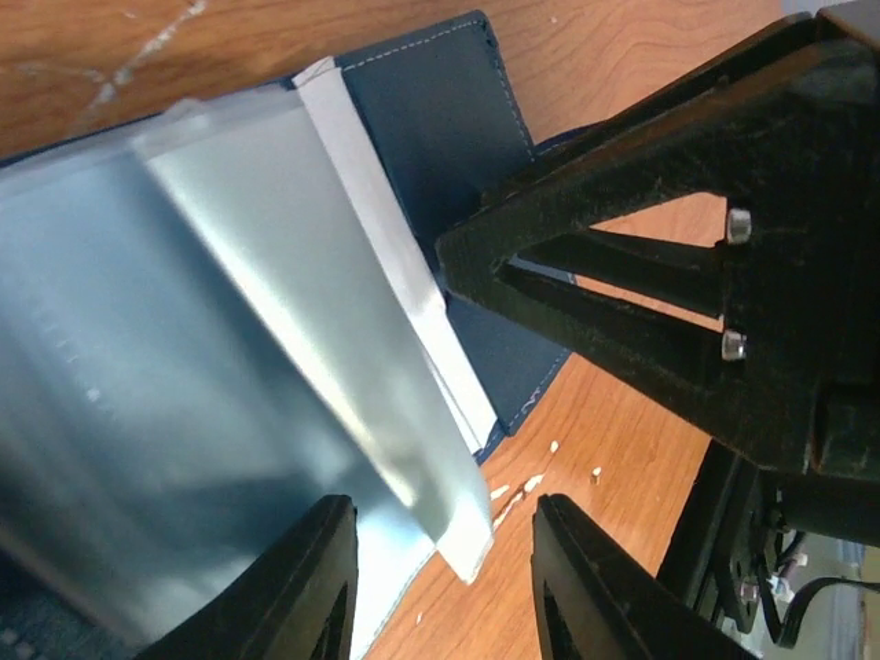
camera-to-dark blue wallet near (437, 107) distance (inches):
5.2
